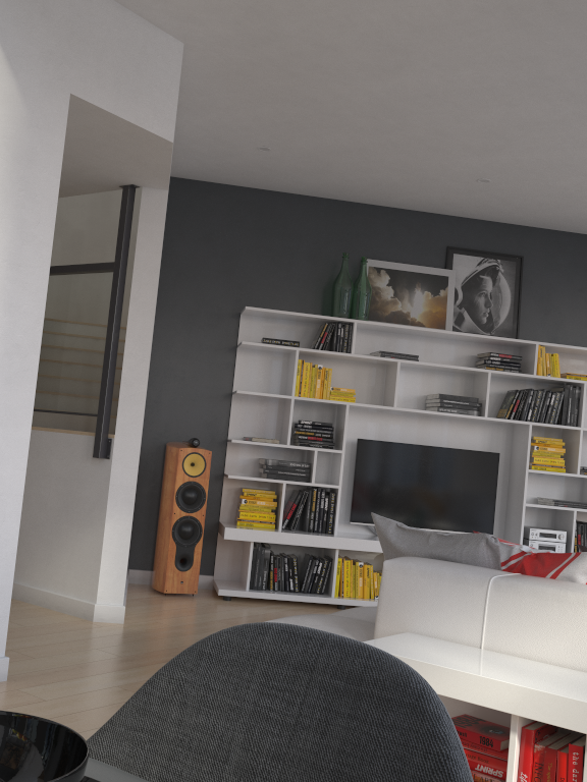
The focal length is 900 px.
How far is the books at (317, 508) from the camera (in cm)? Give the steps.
Edges: (317, 488), (315, 533)
True size: about 32.6 cm
Size in pixels = sqrt((317 - 315)^2 + (533 - 488)^2) = 45 px
Depth = focal length * true size / size in pixels = 900 * 32.6 / 45 = 652.0 cm
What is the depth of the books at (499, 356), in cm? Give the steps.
Edges: (477, 354), (522, 358)
True size: about 34.2 cm
Size in pixels = sqrt((522 - 477)^2 + (358 - 354)^2) = 45 px
Depth = focal length * true size / size in pixels = 900 * 34.2 / 45 = 684.0 cm
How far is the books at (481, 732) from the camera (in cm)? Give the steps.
Edges: (453, 723), (509, 734)
True size: about 17.0 cm
Size in pixels = sqrt((509 - 453)^2 + (734 - 723)^2) = 57 px
Depth = focal length * true size / size in pixels = 900 * 17.0 / 57 = 268.4 cm
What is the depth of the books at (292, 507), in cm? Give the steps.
Edges: (299, 488), (286, 530)
True size: about 31.7 cm
Size in pixels = sqrt((299 - 286)^2 + (530 - 488)^2) = 44 px
Depth = focal length * true size / size in pixels = 900 * 31.7 / 44 = 648.4 cm
